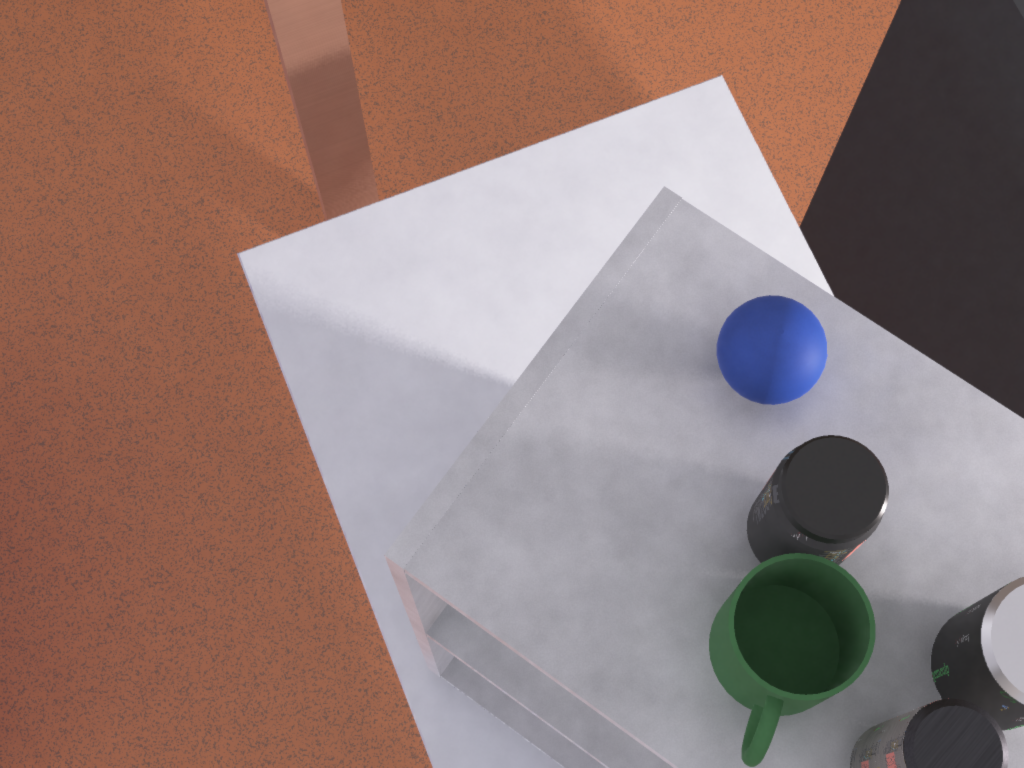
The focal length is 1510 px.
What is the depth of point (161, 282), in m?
2.470
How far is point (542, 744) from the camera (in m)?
1.405
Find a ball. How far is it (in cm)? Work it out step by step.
Pixel: (772, 350)
Edge pixels: (747, 398), (796, 301)
Span in the image = sqrt((796 - 747)^2 + (398 - 301)^2) = 109 px
Actual span: about 6.5 cm
Depth = focal length * actual span / span in the image = 1510 * 6.5 / 109 = 90.0 cm
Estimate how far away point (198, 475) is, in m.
2.371
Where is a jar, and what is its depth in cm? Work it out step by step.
Pixel: (819, 501)
Edge pixels: (790, 553), (861, 444)
Span in the image = sqrt((861 - 790)^2 + (553 - 444)^2) = 130 px
Actual span: about 7.4 cm
Depth = focal length * actual span / span in the image = 1510 * 7.4 / 130 = 86.0 cm
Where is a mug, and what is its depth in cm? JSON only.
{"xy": [790, 641], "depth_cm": 90.8}
